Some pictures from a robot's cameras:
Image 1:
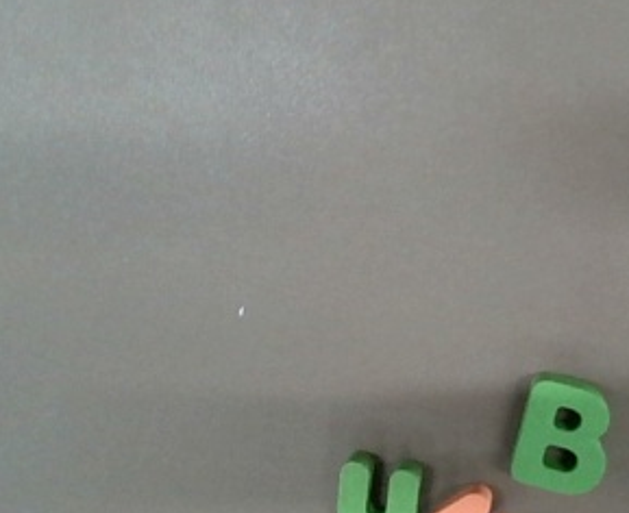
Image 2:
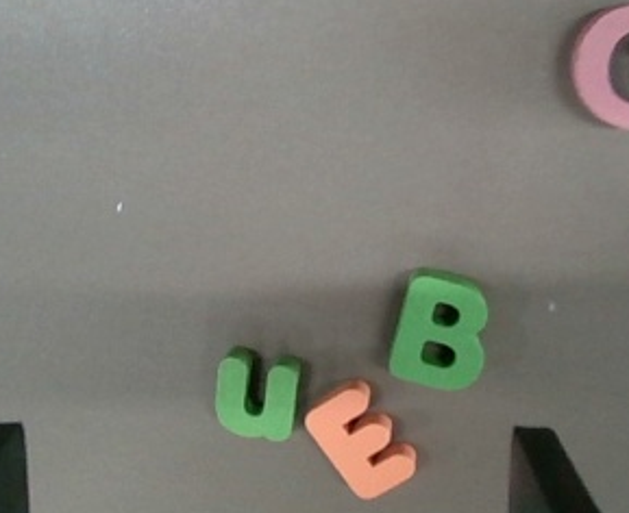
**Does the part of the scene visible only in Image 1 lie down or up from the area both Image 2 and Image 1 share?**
up

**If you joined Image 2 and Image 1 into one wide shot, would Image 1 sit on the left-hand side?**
yes

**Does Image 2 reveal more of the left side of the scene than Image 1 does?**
no

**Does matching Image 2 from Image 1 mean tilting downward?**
yes

